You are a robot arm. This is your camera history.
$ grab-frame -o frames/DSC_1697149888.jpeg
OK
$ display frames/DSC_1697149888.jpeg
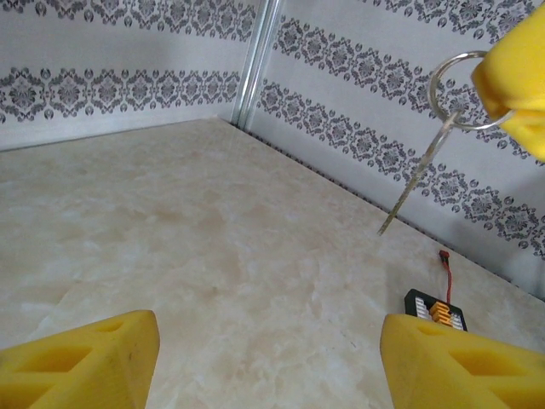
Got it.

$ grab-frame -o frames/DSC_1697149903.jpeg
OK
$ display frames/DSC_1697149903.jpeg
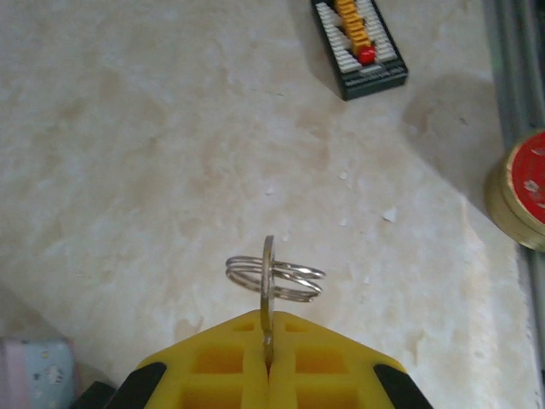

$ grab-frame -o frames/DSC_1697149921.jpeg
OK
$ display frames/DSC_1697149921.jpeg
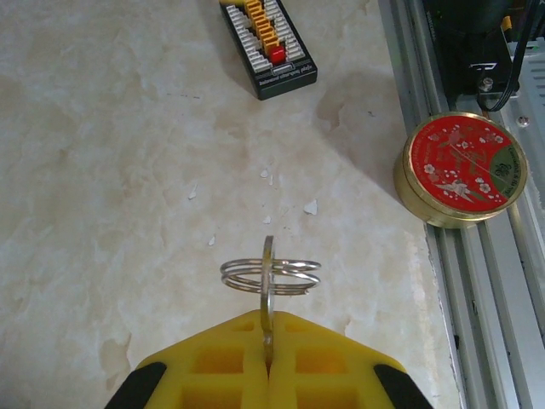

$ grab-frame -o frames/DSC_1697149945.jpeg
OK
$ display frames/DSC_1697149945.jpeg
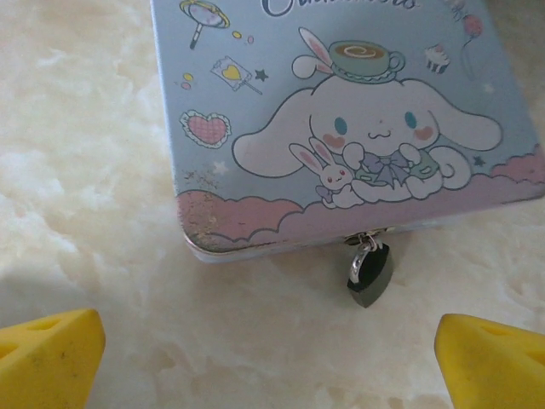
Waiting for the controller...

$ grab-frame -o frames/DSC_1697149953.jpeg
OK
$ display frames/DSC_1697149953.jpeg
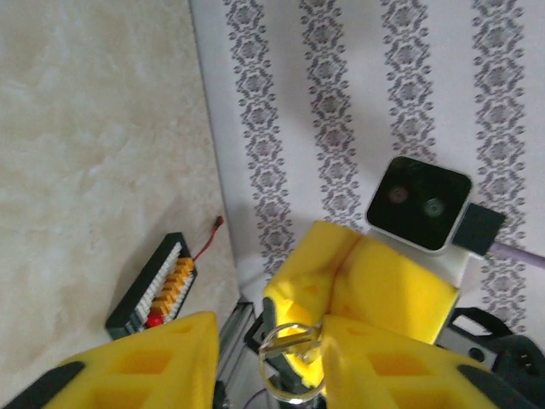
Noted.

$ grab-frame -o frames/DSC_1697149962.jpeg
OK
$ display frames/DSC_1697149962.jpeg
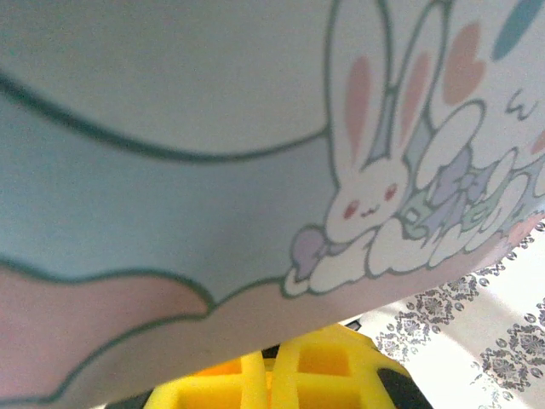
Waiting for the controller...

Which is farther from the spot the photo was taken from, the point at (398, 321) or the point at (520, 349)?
point at (398, 321)
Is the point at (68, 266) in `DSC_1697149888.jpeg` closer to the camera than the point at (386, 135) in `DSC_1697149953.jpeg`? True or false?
True.
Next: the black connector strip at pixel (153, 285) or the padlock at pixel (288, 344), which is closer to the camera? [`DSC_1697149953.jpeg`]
padlock
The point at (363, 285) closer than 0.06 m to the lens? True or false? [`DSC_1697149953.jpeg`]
False.
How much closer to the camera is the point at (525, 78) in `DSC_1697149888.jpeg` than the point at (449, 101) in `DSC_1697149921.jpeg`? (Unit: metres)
0.273
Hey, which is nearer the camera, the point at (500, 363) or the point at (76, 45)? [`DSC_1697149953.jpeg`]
point at (500, 363)
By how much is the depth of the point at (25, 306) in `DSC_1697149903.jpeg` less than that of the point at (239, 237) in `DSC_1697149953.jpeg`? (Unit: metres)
0.336
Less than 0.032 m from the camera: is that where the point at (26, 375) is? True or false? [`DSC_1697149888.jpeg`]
False.
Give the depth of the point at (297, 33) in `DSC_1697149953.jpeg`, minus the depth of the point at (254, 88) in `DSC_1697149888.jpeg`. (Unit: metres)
-0.190
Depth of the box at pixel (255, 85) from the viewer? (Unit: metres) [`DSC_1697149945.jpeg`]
0.140
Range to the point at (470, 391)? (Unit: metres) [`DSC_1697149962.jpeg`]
0.548
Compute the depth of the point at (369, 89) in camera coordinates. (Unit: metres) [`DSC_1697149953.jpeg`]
0.577
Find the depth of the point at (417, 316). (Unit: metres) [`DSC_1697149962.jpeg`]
0.605
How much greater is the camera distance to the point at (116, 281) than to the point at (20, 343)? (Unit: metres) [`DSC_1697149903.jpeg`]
0.066
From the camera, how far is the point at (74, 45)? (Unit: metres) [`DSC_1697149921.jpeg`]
0.407
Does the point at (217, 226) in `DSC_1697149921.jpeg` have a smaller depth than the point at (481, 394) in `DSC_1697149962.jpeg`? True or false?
True.
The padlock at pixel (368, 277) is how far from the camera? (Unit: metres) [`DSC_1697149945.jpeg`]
0.180
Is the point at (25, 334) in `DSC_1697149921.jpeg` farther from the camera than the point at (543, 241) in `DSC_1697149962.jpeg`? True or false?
False.
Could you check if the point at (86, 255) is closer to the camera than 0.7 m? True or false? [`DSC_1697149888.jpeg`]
True.
